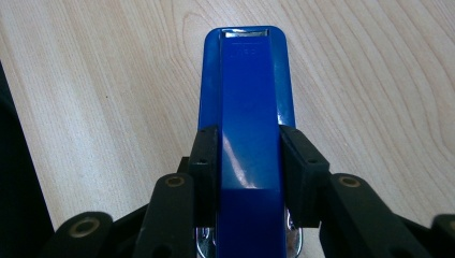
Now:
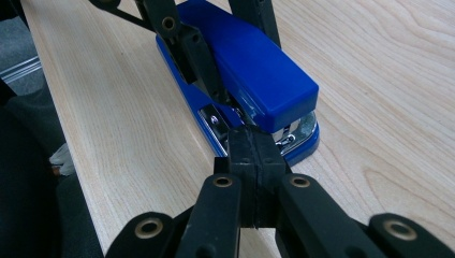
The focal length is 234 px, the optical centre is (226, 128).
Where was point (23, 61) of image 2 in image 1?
out of view
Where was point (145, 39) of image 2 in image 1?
[135, 76]
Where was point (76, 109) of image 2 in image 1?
[57, 170]
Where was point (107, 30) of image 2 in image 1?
[88, 49]
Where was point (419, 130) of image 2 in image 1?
out of view
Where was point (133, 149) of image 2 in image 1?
hidden
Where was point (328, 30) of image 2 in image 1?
[368, 112]
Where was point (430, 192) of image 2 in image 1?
out of view
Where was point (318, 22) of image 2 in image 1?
[358, 93]
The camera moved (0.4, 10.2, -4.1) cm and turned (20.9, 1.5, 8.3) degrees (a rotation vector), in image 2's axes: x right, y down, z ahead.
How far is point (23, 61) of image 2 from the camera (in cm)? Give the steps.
Match in image 1: out of view, so can't triangulate
Estimated depth: about 112.5 cm
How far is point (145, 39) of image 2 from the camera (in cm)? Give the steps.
Match in image 1: (135, 76)
Lens distortion: small
Corrected for the turn = (135, 76) rotated by (-20.9, -1.5, -8.3) degrees = (128, 176)
Shift in y = 176 - 39 = 137 px
Pixels from centre = 176 - 128 = 48 px
Depth = (focal length * move down - pixels from centre * move ahead) / shift = (234 * 10.2 - 48 * (-4.1)) / 137 = (2386.8 - (-196.8)) / 137 = 2583.6 / 137 = 18.9 cm
